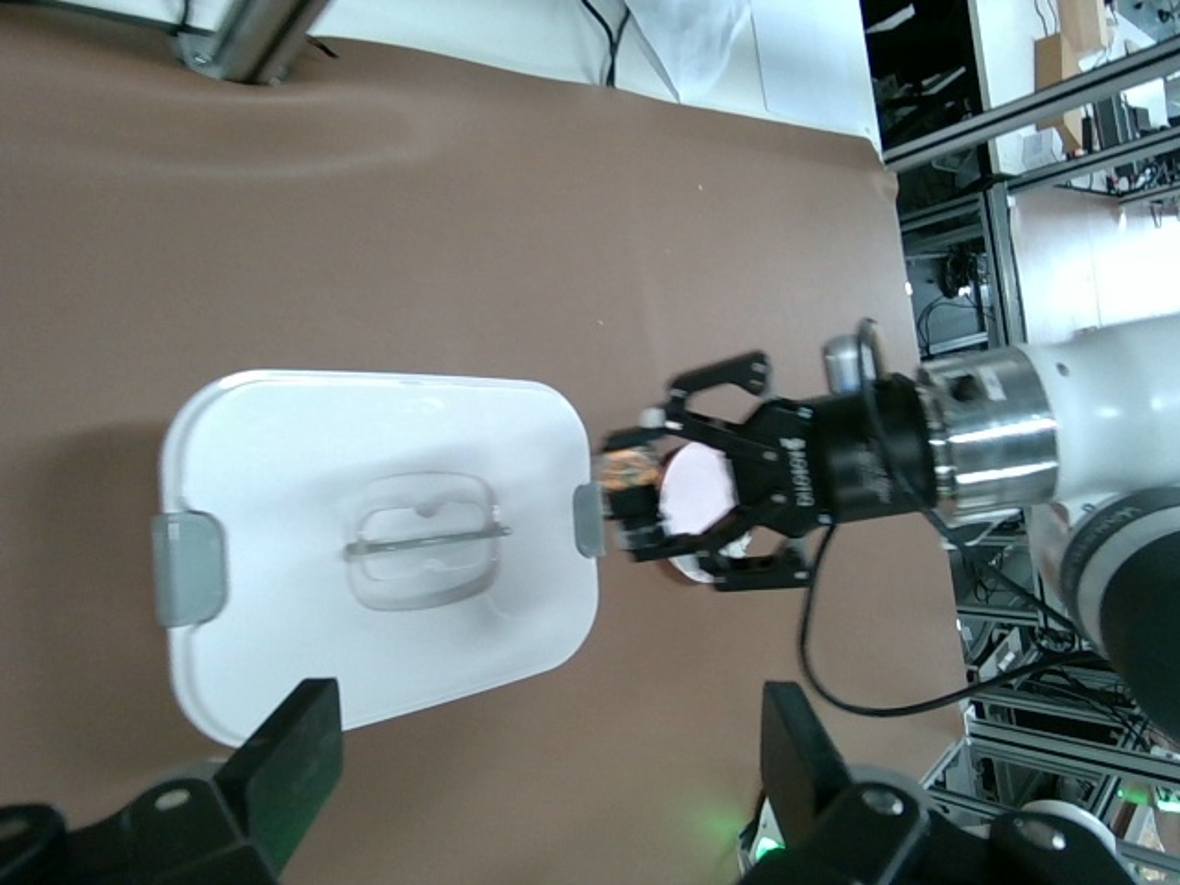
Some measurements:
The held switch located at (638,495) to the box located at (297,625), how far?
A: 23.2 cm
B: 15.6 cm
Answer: A
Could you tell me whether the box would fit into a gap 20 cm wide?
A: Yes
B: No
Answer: B
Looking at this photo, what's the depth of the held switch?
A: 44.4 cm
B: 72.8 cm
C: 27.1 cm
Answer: A
